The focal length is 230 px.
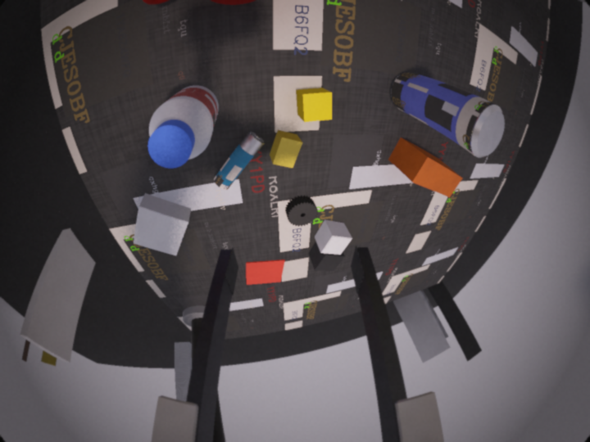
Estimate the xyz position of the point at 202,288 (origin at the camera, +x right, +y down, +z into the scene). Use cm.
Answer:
(-17.7, 13.0, 39.9)

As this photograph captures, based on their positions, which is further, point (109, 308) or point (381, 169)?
point (109, 308)

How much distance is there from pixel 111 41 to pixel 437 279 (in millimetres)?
999

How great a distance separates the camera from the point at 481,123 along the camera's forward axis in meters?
0.125

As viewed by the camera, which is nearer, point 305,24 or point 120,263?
point 305,24

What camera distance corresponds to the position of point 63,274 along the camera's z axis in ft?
2.921

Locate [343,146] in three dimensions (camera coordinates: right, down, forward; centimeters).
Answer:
(6.1, -9.4, 26.9)

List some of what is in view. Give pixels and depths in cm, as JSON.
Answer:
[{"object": "cube", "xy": [314, 104], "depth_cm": 19.8}, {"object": "bottle", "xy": [183, 126], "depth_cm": 12.1}, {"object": "box", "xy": [161, 224], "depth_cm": 24.7}, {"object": "battery", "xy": [238, 160], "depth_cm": 22.9}, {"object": "block", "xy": [285, 149], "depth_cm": 22.9}, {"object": "gear", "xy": [301, 210], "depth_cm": 30.2}]

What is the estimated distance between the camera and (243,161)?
0.231 m

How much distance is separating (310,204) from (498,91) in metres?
0.406

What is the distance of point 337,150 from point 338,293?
0.380 m

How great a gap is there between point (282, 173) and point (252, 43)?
0.516ft

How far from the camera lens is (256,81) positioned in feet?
0.639

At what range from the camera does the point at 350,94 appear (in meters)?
0.224

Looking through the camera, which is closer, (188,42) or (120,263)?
(188,42)

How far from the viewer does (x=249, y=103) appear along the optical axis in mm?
209

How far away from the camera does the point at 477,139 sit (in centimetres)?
13.5

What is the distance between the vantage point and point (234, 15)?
0.467 feet
